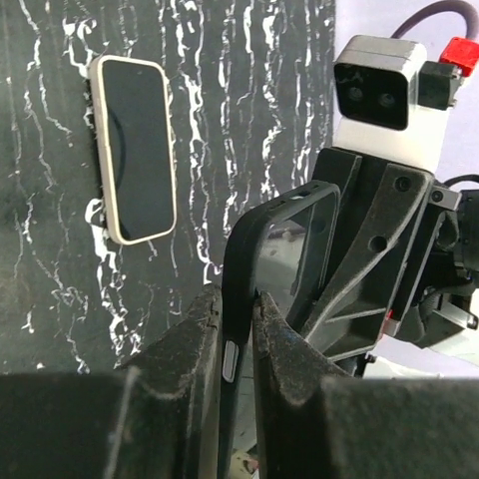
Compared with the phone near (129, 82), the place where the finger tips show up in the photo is lower.
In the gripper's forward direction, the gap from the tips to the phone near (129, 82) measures 24.2 centimeters.
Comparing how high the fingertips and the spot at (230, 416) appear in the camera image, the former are higher.
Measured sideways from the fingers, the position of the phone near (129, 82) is 9.1 centimeters to the left.
